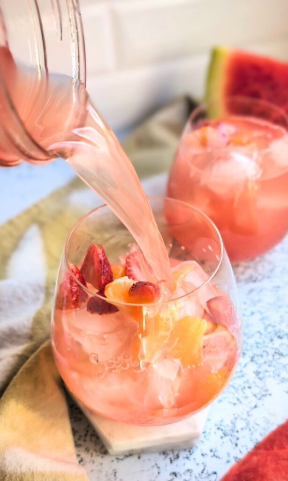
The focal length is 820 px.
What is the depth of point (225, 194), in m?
0.49
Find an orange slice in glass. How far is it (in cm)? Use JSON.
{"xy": [187, 340], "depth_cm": 38.9}
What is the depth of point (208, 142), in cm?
52.0
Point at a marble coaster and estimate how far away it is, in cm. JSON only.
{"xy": [146, 434], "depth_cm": 41.3}
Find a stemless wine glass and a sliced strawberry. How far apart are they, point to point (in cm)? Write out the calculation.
Stemless wine glass: pixel (147, 334), depth: about 38.7 cm
Sliced strawberry: pixel (97, 267), depth: about 41.9 cm
Offset in the image plane: about 4.0 cm
Depth offset = 41.9 - 38.7 = 3.2 cm
Distance = sqrt(offset in the image plane^2 + depth offset^2) = sqrt(4.0^2 + 3.2^2) = 5.1 cm
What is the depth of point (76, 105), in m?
0.39
